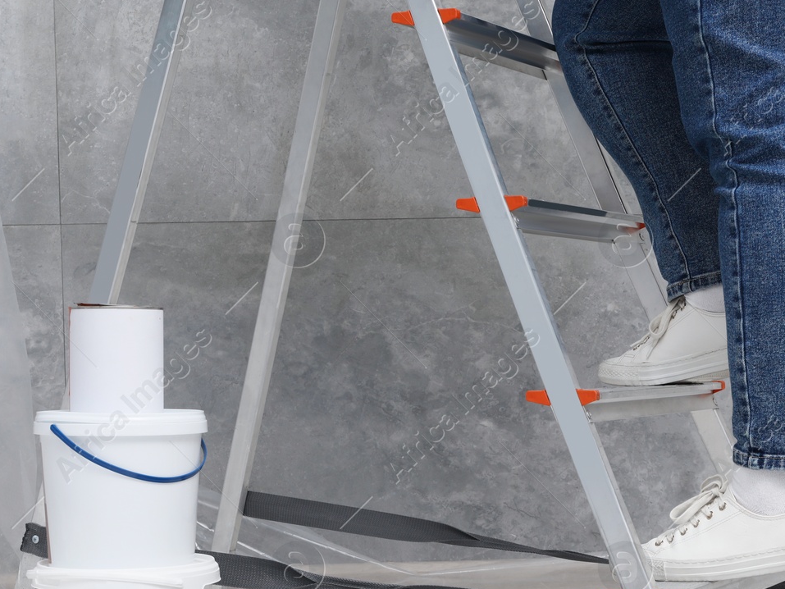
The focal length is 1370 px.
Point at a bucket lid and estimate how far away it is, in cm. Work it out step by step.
Position in the image: (131, 579)
Opposite edges: (29, 580), (219, 577)
Span in pixels = sqrt((219 - 29)^2 + (580 - 577)^2) = 190 px
Physical span ≈ 23.1 cm
Depth = focal length * physical span / span in pixels = 1370 * 23.1 / 190 = 166.6 cm
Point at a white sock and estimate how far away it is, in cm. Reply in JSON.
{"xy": [774, 490], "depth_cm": 170.6}
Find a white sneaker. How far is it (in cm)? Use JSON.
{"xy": [737, 538], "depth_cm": 171.2}
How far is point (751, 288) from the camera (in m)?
1.656
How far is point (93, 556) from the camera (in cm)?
166.5
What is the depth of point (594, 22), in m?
1.875
